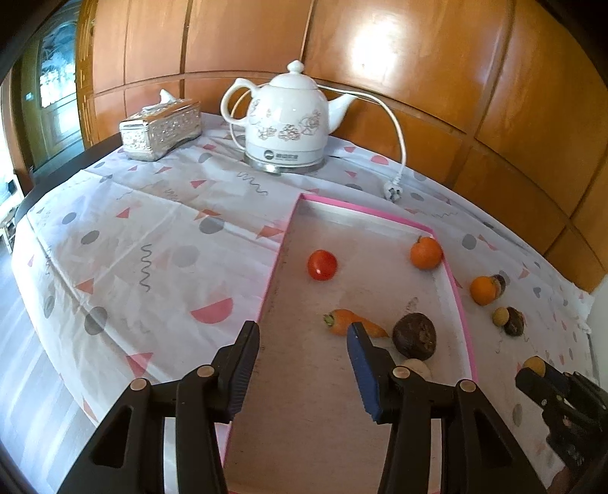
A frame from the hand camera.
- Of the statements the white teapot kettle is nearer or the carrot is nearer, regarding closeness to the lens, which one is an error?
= the white teapot kettle is nearer
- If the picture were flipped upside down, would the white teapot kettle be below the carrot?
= yes
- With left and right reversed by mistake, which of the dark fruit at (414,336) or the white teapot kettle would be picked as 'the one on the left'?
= the dark fruit
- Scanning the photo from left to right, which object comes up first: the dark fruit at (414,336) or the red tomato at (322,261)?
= the red tomato
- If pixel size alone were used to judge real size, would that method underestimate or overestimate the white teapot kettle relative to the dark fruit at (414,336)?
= underestimate
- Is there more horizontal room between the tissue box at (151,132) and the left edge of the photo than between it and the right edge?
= no
